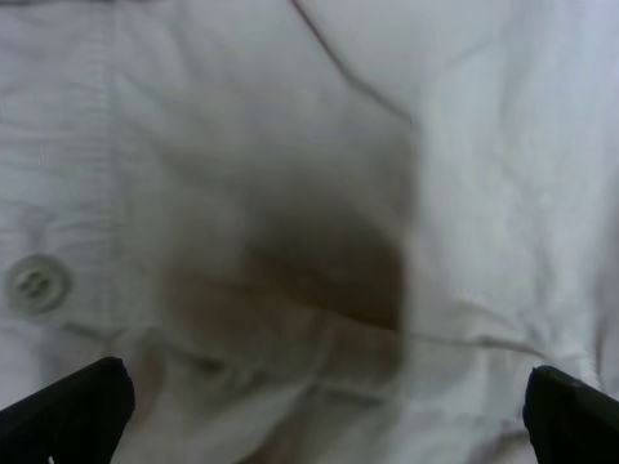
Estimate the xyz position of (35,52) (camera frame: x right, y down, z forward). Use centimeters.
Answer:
(-8.3, -5.5, 13.0)

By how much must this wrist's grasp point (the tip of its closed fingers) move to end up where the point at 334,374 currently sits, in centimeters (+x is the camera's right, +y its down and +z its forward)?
(0.5, 1.4, 4.6)

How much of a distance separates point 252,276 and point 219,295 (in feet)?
0.04

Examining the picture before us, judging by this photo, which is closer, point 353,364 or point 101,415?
point 101,415

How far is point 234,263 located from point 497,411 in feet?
0.34

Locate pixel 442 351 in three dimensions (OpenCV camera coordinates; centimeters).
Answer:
(4.5, 4.0, 13.9)

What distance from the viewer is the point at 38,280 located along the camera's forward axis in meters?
0.14

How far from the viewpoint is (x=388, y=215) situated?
13.3 cm

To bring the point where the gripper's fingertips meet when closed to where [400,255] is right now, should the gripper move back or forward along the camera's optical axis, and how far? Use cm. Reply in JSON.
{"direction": "forward", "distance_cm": 4.0}

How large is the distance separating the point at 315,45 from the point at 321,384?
0.11m

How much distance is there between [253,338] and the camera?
14.0 cm

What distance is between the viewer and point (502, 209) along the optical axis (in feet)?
0.43

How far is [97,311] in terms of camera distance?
14.1 centimetres

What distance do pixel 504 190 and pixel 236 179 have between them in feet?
0.28

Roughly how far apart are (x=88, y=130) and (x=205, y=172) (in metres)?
0.04

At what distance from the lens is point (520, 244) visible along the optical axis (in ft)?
0.44

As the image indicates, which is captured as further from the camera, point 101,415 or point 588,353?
point 588,353

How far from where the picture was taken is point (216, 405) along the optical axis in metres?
0.14

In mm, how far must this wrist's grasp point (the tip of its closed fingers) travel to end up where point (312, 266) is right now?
47

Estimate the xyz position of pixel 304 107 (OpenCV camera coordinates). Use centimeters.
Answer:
(-0.1, -3.9, 13.0)

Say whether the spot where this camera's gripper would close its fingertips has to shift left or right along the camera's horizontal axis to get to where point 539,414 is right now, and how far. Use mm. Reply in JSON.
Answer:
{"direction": "right", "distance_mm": 46}

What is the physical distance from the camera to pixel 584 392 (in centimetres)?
7.5

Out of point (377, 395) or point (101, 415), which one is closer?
point (101, 415)

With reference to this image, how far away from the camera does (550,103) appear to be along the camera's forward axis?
0.417 ft

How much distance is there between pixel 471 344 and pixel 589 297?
43 mm
